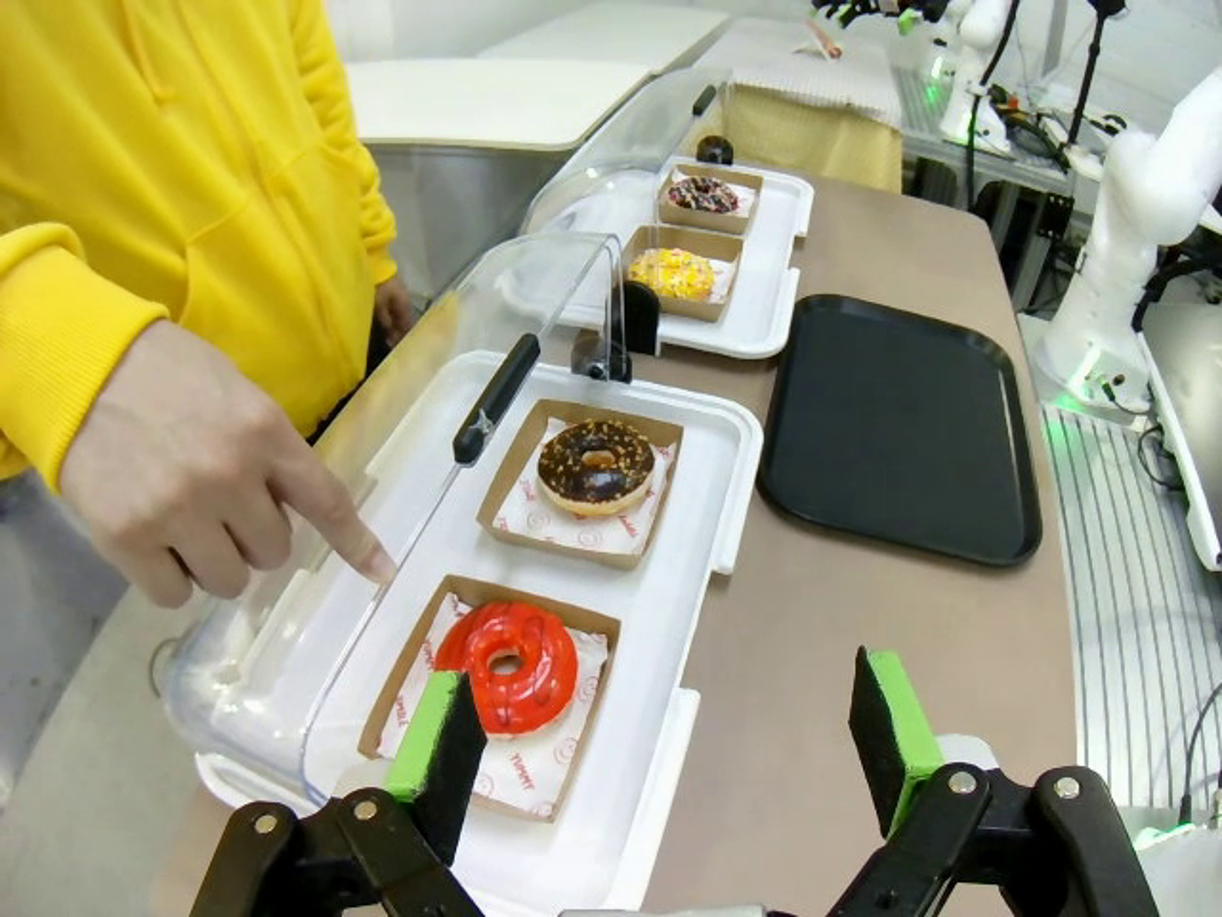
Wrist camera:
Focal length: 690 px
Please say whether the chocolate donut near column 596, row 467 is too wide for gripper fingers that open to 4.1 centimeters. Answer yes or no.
Yes.
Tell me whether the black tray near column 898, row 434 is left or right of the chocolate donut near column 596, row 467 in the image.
right
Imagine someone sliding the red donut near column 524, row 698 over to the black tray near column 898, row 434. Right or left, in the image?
right
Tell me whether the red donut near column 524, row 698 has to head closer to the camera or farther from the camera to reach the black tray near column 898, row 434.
farther
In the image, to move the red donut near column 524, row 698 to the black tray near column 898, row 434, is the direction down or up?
up
